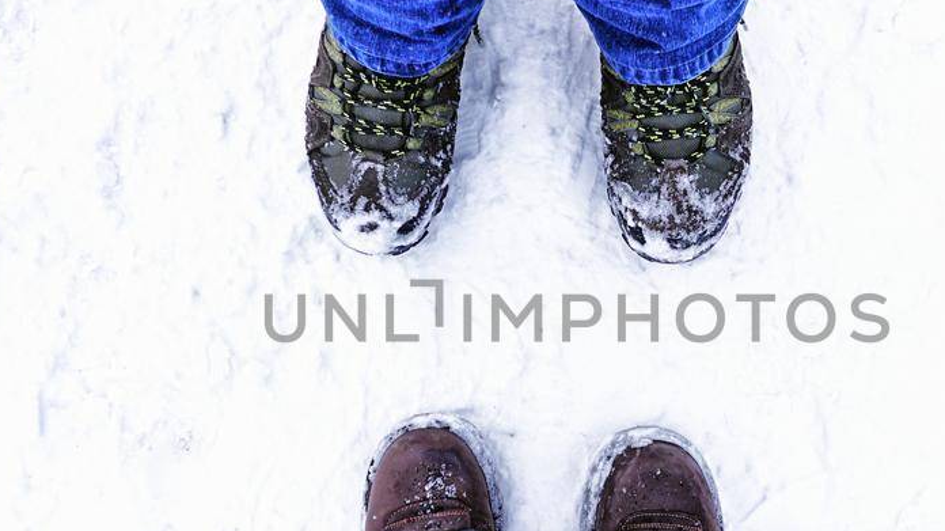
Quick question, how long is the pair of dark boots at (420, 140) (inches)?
Roughly 13.3 in.
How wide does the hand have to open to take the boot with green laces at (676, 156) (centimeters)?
Around 11.2 cm across.
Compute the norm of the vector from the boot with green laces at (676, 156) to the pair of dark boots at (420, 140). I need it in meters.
approx 0.195 m
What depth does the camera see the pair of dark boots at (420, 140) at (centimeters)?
106.2 cm from the camera.
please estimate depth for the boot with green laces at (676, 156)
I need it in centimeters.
Maybe 105.7 cm.
